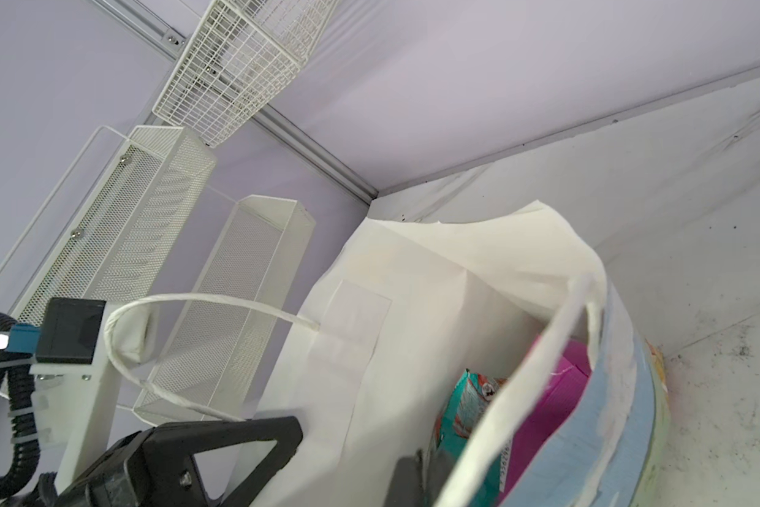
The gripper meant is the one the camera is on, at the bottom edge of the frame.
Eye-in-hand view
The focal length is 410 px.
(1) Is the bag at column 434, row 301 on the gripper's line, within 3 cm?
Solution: No.
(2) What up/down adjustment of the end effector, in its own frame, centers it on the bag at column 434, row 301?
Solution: Down 66 mm.
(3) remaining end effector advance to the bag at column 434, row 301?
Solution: 165 mm.
